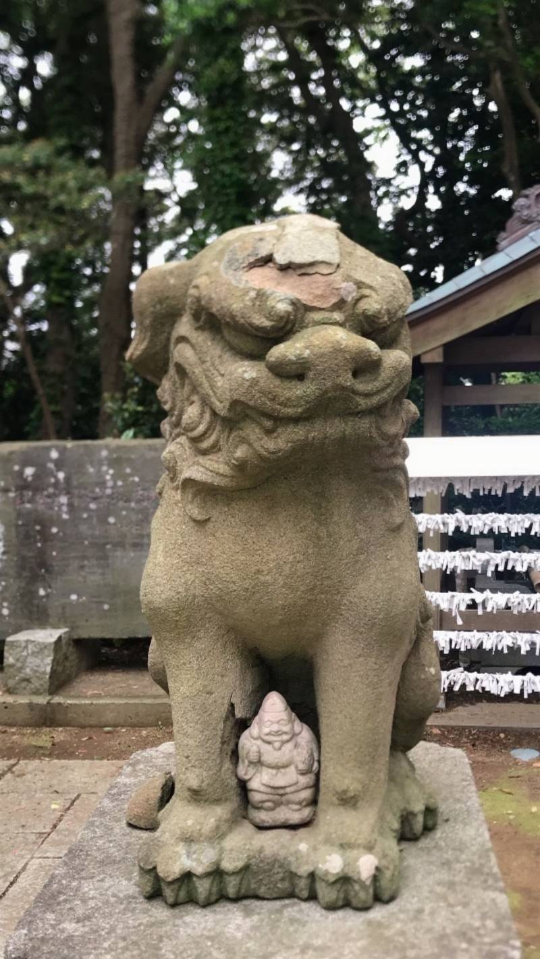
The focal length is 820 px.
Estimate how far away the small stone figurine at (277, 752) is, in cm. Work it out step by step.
Edge pixels: (275, 691), (275, 828)
Actual size ≈ 29.7 cm
Size in pixels = 828 - 691 = 137 px
Depth = focal length × actual size / size in pixels = 820 × 29.7 / 137 = 177.8 cm
